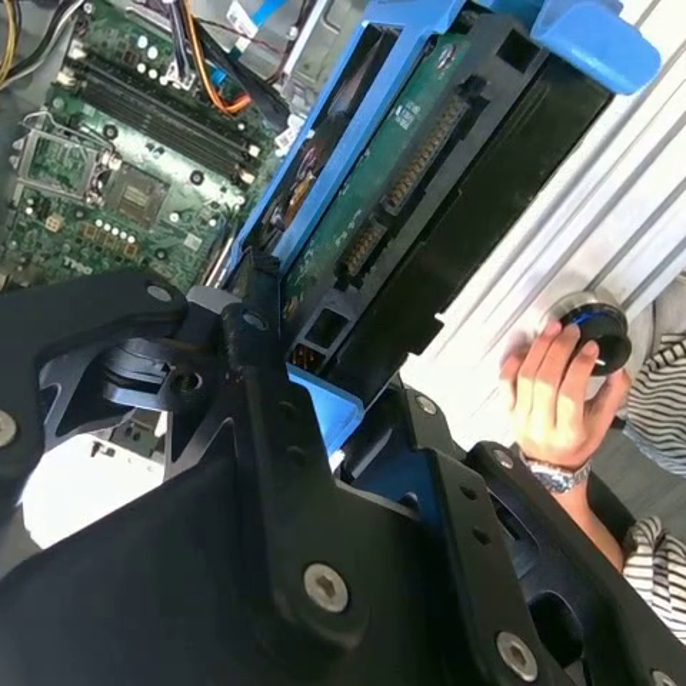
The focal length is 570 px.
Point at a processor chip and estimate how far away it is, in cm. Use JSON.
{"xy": [136, 193], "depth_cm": 46.4}
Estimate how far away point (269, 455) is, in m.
0.082
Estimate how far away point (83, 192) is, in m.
0.462
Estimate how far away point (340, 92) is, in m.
0.175
